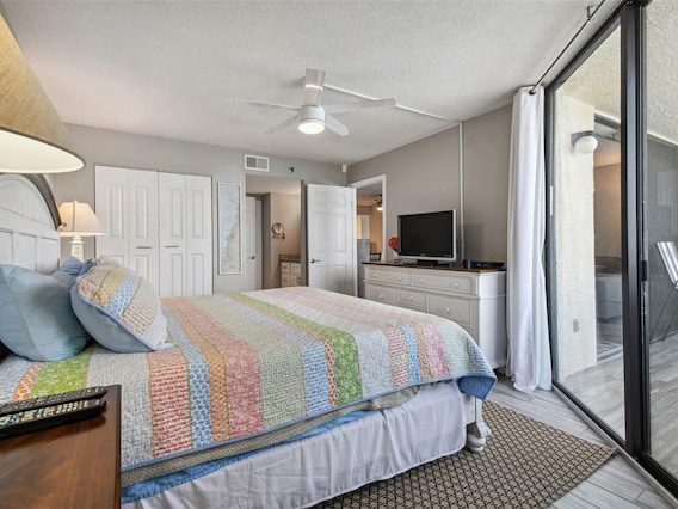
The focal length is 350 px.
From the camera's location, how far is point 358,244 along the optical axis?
241 inches

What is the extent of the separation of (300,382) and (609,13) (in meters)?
2.58

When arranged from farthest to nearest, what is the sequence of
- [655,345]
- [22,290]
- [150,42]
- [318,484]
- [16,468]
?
1. [150,42]
2. [655,345]
3. [318,484]
4. [22,290]
5. [16,468]

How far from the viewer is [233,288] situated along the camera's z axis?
4665 millimetres

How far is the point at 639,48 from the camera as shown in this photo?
1833mm

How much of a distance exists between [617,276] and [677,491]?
3.55 ft

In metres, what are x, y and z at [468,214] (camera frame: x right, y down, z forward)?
(1.38, -0.43, 3.78)

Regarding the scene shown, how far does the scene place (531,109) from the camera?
112 inches

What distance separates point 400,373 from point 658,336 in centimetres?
131

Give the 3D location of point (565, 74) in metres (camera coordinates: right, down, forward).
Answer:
(1.68, -1.34, 2.66)

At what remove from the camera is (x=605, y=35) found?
214 centimetres

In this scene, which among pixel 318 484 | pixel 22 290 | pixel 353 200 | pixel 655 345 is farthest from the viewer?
pixel 353 200

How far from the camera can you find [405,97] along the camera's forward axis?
3084 millimetres

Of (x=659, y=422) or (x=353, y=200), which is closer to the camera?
(x=659, y=422)

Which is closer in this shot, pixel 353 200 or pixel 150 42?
pixel 150 42

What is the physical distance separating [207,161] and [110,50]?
2.19 m

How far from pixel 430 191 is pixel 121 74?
328 centimetres

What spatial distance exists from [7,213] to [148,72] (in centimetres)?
162

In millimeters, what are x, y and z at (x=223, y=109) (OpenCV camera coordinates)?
(-1105, -1386, 3272)

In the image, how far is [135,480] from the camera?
1083mm

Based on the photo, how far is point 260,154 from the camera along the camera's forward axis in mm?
4820

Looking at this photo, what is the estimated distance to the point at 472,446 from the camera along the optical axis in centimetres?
195

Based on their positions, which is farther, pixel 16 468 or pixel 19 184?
pixel 19 184
